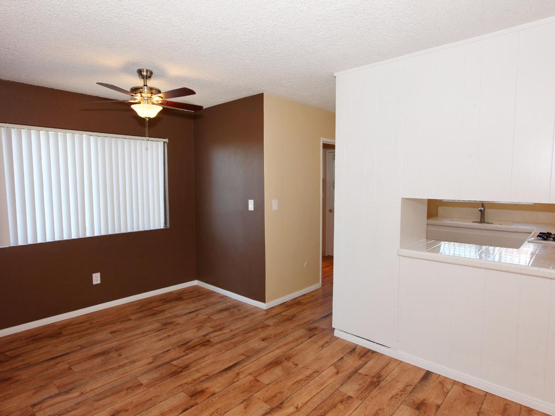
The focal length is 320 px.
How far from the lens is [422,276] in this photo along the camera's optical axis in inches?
101

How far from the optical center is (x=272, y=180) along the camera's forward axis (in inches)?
149

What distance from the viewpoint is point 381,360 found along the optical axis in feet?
8.89

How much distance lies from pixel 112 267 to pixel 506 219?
507 cm

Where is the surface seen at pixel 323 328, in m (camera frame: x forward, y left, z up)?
(3.30, -0.47, -1.24)

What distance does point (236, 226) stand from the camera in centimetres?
406

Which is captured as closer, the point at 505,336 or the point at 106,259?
the point at 505,336

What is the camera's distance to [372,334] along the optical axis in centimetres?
289

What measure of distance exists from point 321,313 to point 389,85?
8.14 feet

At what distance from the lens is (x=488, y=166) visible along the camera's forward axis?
225 cm

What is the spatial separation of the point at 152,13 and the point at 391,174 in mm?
2067

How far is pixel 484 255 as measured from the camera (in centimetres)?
243

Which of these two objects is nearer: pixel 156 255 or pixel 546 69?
pixel 546 69

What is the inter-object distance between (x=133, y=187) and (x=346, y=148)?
2.73 meters

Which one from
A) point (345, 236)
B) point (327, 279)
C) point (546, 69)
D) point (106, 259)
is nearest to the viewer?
point (546, 69)

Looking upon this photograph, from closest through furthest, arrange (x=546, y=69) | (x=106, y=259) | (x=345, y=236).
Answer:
(x=546, y=69)
(x=345, y=236)
(x=106, y=259)

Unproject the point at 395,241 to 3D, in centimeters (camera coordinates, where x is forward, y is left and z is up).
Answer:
(270, -99, -28)

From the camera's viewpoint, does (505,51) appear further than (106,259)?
No

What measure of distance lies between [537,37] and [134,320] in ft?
13.9

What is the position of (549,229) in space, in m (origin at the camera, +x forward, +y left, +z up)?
(3.69, -3.14, -0.25)

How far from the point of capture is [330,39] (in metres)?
2.24

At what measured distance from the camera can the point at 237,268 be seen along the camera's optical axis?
13.5 feet

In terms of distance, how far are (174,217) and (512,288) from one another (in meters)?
3.82
